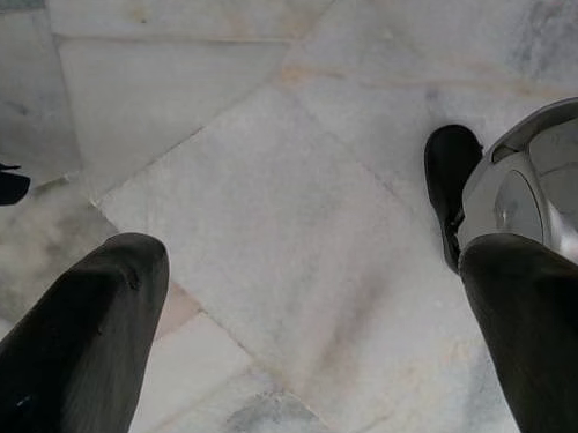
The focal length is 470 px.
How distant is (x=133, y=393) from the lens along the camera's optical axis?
0.271 feet

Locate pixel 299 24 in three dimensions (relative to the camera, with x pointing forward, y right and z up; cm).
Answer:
(58.7, 1.3, 23.9)

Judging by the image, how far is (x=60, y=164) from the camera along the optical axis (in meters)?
0.677

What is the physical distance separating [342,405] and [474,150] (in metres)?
0.396

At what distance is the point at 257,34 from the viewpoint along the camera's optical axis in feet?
1.960

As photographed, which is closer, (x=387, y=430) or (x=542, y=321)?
(x=542, y=321)

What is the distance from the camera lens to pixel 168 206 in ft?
2.158

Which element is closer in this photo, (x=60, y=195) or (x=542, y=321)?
(x=542, y=321)

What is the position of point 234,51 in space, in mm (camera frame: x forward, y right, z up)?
(606, -71, 212)

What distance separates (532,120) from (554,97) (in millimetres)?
322

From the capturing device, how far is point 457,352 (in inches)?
24.84

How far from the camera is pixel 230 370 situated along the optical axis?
2.261 ft

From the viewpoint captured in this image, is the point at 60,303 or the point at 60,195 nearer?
the point at 60,303

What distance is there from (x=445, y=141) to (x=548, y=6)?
190mm

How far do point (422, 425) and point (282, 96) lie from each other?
1.625 ft

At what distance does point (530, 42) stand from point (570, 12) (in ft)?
0.170

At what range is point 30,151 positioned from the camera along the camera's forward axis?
26.87 inches

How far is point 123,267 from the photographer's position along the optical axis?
78mm

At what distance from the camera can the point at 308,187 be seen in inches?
24.54

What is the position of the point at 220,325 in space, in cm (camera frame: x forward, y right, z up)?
(67.8, -10.0, -15.7)

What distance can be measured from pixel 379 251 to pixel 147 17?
43.3cm
